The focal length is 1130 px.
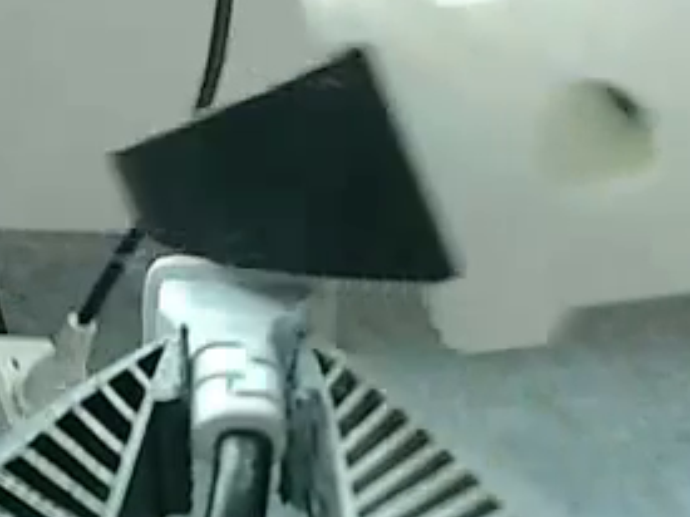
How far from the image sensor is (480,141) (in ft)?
0.460

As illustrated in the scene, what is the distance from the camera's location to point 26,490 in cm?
10.0

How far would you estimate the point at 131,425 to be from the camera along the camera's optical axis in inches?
4.56

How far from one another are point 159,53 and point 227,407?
1.272 feet

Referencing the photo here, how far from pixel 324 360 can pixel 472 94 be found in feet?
0.124

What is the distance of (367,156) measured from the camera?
5.66 inches

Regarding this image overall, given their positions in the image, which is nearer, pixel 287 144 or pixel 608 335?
pixel 287 144

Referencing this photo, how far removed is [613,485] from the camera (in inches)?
20.80

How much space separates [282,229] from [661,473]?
1.467 feet

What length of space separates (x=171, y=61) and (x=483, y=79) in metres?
0.377

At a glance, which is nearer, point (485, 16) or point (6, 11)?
point (485, 16)

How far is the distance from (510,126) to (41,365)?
27.8 centimetres

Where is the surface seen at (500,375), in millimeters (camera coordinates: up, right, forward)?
(-59, 78, 587)

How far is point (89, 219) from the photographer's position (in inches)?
20.42

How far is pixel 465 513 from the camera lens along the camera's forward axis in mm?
99

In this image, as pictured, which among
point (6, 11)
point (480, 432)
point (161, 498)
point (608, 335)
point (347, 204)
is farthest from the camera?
point (608, 335)

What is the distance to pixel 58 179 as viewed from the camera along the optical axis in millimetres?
498

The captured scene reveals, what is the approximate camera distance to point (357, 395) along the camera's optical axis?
117mm

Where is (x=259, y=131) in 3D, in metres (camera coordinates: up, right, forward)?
(0.017, -0.011, 0.152)

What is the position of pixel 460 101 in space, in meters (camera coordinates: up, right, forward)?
(0.019, 0.014, 0.140)

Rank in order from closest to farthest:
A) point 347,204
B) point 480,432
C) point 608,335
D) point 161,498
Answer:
point 161,498
point 347,204
point 480,432
point 608,335

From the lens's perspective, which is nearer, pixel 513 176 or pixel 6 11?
pixel 513 176
